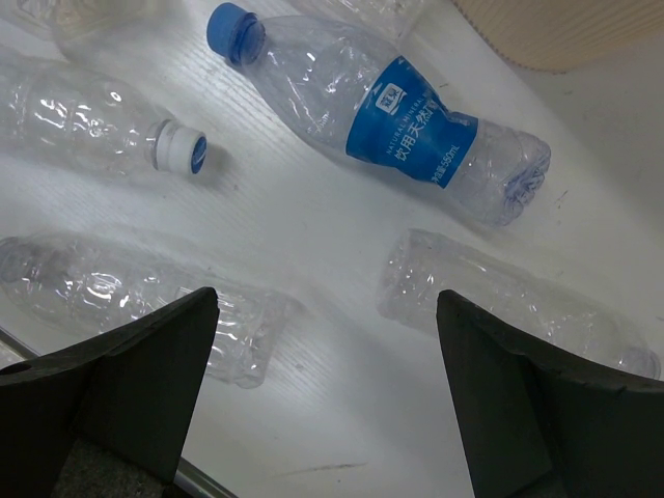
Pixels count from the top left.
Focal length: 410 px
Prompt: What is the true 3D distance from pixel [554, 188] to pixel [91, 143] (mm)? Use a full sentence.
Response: In the real scene, pixel [554, 188] and pixel [91, 143] are separated by 331 millimeters, point to point.

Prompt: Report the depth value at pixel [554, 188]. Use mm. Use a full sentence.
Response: From the lens, pixel [554, 188] is about 290 millimeters away.

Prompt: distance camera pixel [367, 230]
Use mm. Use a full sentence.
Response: The picture puts pixel [367, 230] at a depth of 293 millimeters.

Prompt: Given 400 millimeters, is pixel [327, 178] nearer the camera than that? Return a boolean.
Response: True

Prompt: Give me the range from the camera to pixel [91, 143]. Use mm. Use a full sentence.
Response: In camera coordinates, pixel [91, 143] has a depth of 285 millimeters.

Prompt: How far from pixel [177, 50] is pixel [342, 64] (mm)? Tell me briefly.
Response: Straight-line distance, pixel [342, 64] to pixel [177, 50]: 126 millimeters.

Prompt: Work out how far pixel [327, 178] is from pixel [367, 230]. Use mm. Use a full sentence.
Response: distance from pixel [327, 178] to pixel [367, 230] is roughly 47 millimeters

